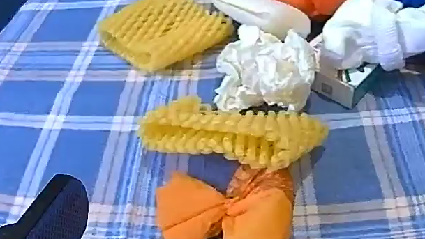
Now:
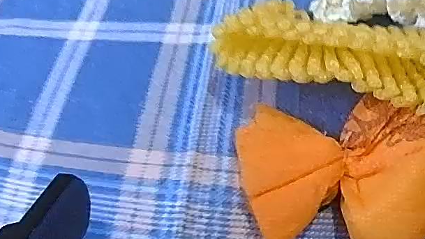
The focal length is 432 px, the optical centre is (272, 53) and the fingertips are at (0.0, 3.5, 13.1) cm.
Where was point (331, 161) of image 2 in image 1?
[214, 206]
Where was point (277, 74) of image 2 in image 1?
[179, 150]
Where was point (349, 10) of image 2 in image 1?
[241, 100]
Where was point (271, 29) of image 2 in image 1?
[174, 120]
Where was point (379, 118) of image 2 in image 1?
[248, 177]
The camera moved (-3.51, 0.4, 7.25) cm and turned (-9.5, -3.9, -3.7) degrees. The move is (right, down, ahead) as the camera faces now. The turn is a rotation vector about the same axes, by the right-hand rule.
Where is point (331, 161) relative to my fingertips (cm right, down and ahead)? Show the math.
Match in image 1: (214, 206)
Lens distortion: too large to triangulate
Depth ≈ 12.8 cm
Right of the camera = (x - centre x) × depth / focal length = (331 - 272) × 12.8 / 432 = 1.7 cm
Down from the camera = (y - centre y) × depth / focal length = (161 - 53) × 12.8 / 432 = 3.2 cm
Offset = (right, down, depth) - fingertips = (1.7, 3.2, 12.8) - (0.0, 3.5, 13.1) = (1.7, -0.3, -0.3) cm
Between the fingers? yes
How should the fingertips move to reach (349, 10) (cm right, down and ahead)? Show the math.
Match in image 1: (241, 100)
Lens distortion: small
With the camera's turn undone = (241, 100) rotated by (9.5, 3.9, 3.7) degrees = (270, 27)
Disparity in x = 270 - 349 = -79 px
Pixels from centre = 270 - 272 = -2 px
Depth = (focal length × move right - pixels from centre × move ahead) / disparity = (432 × (-3.51) - (-2) × 7.25) / (-79) = (-1516.32 - (-14.5)) / (-79) = -1501.82 / (-79) = 19.0 cm
Right of the camera = (x - centre x) × depth / focal length = (349 - 272) × 19.0 / 432 = 3.4 cm
Down from the camera = (y - centre y) × depth / focal length = (10 - 53) × 19.0 / 432 = -1.9 cm
Offset = (right, down, depth) - fingertips = (3.4, -1.9, 19.0) - (0.0, 3.5, 13.1) = (3.4, -5.4, 5.9) cm
Between the fingers? no
